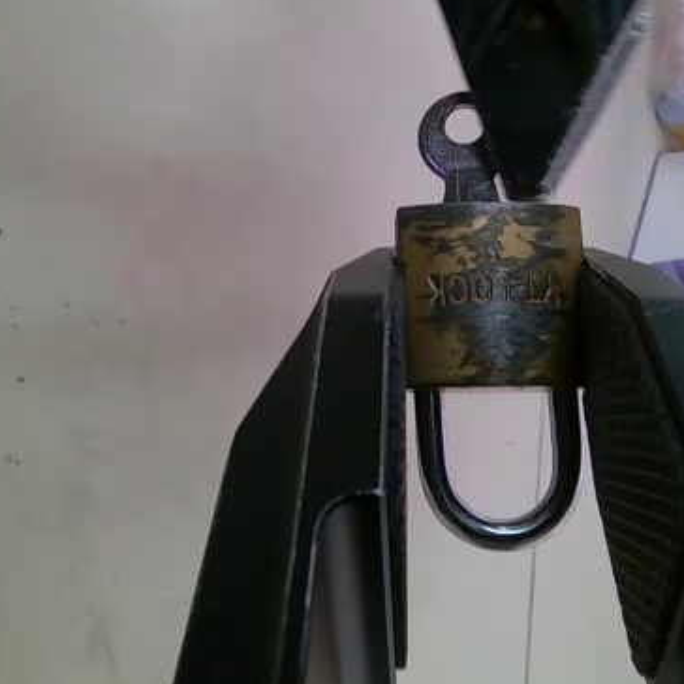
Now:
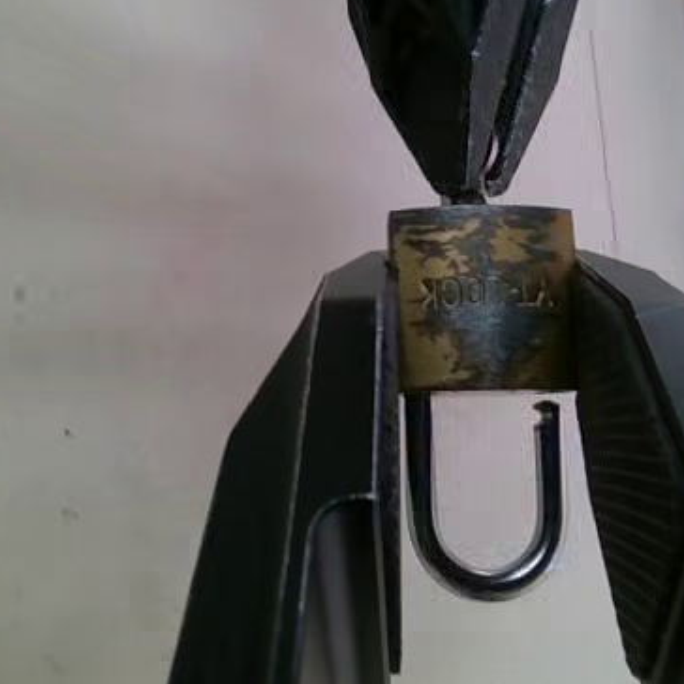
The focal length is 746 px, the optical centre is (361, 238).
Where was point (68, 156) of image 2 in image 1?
[70, 112]
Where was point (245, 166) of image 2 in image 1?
[234, 152]
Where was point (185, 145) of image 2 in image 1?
[181, 122]
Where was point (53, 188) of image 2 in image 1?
[51, 141]
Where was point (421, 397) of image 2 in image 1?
on the gripper
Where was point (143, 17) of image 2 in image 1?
out of view
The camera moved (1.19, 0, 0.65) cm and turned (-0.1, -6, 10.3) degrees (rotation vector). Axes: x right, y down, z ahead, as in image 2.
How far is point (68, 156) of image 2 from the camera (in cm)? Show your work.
In image 1: (70, 112)
Lens distortion: small
Without the rotation = (70, 112) rotated by (0.1, 6, -10.3) degrees = (139, 160)
Shift in x = 139 - 68 = 71 px
Pixels from centre = 139 - 361 = -222 px
Depth = (focal length * move right - pixels from centre * move ahead) / shift = (746 * 1.19 - (-222) * 0.65) / 71 = (887.74 - (-144.3)) / 71 = 1032.04 / 71 = 14.5 cm
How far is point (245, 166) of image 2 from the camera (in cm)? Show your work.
In image 1: (234, 152)
Lens distortion: small
Without the rotation = (234, 152) rotated by (0.1, 6, -10.3) degrees = (300, 169)
Shift in x = 300 - 245 = 55 px
Pixels from centre = 300 - 361 = -61 px
Depth = (focal length * move right - pixels from centre * move ahead) / shift = (746 * 1.19 - (-61) * 0.65) / 55 = (887.74 - (-39.65)) / 55 = 927.39 / 55 = 16.9 cm
